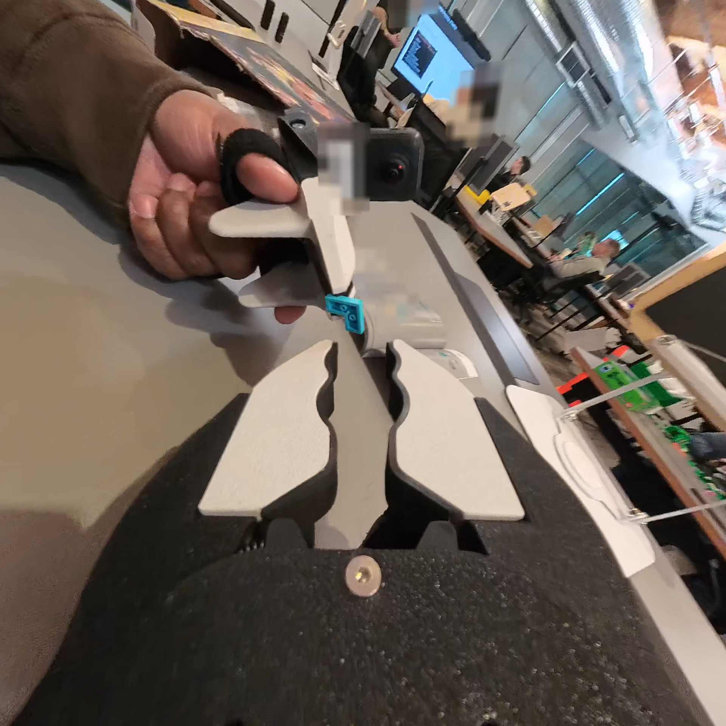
Work out which of the spot at column 484, row 203 and the spot at column 79, row 392 is closer to the camera. Answer: spot at column 79, row 392
Is the spot at column 419, row 407 nearer than 50mm to the camera or not? Answer: no
what depth is the spot at column 725, row 629 at
[mm] Answer: 1155
What's the distance from my viewpoint to the spot at column 205, row 155 in mm? Answer: 166
Depth estimate for the spot at column 313, row 470, please. [mm] Answer: 71
Quick check: how far is the spot at column 205, row 155 from the spot at column 725, row 629 in mm? Answer: 2092
